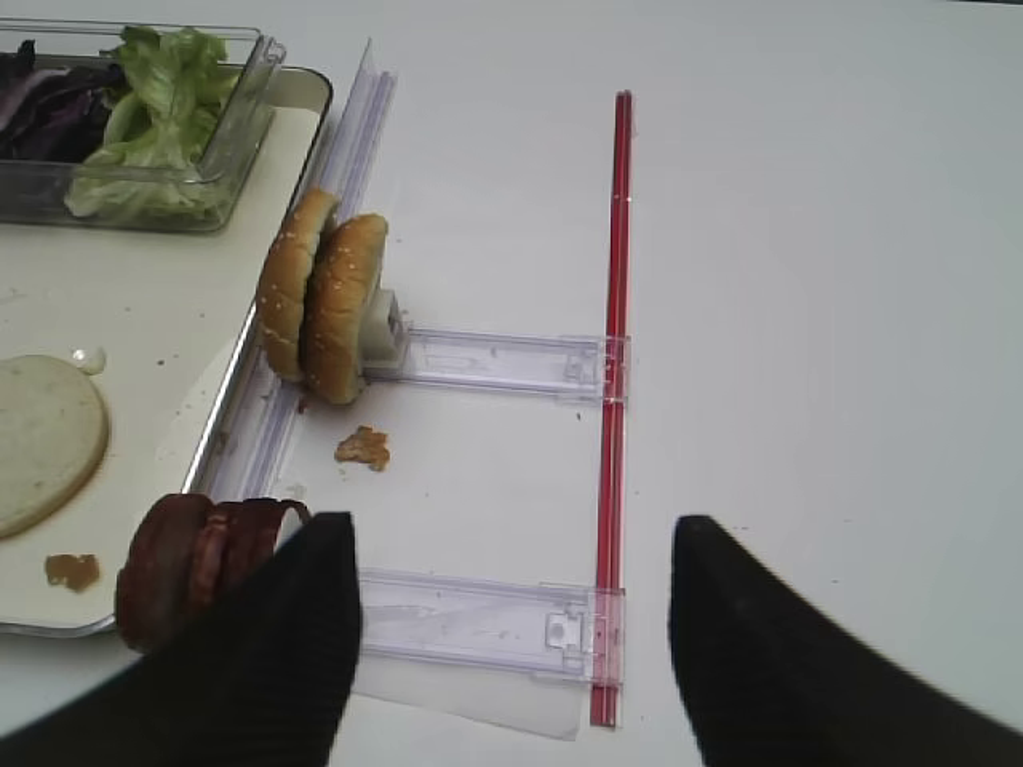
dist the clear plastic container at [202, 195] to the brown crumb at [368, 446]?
About 17.7 centimetres.
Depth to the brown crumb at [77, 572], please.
Looks like 33.8 centimetres.
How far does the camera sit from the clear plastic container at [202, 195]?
Around 43.4 centimetres.
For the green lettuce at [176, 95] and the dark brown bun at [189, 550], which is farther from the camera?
The green lettuce is further.
